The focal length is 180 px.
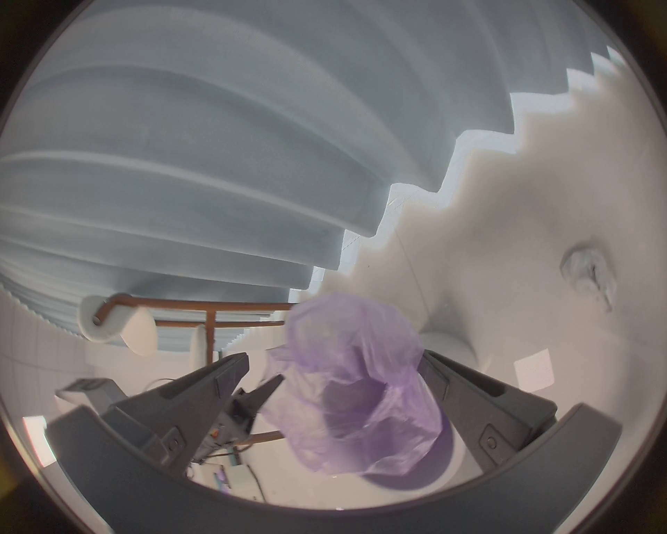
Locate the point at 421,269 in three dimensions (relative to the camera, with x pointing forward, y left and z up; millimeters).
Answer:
(400, -209, -5)

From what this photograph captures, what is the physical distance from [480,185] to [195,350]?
2.651ft

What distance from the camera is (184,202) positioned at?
0.303 meters

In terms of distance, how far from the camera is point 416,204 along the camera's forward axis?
424mm

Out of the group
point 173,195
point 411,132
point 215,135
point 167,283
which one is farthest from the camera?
point 167,283

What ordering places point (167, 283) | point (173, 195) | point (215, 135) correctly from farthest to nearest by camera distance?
1. point (167, 283)
2. point (173, 195)
3. point (215, 135)

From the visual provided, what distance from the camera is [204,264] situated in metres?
0.469

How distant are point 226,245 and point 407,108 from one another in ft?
1.454

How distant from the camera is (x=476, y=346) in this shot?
277 mm

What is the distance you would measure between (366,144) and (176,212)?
1.356 feet

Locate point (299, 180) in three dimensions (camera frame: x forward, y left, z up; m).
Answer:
(0.309, 0.062, 0.160)

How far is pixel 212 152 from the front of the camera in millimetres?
216

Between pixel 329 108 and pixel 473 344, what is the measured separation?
0.487 m

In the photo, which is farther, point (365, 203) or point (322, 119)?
point (365, 203)

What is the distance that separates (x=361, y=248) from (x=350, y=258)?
0.055 m

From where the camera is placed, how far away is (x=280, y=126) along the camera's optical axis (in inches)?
9.96

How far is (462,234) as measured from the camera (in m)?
0.329

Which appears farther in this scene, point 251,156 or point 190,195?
point 190,195

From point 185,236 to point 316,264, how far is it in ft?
1.143

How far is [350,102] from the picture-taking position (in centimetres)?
18.0

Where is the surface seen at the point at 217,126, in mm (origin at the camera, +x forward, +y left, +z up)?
(203, 177, 216)

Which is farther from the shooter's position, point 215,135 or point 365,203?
point 365,203

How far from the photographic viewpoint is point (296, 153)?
288 millimetres
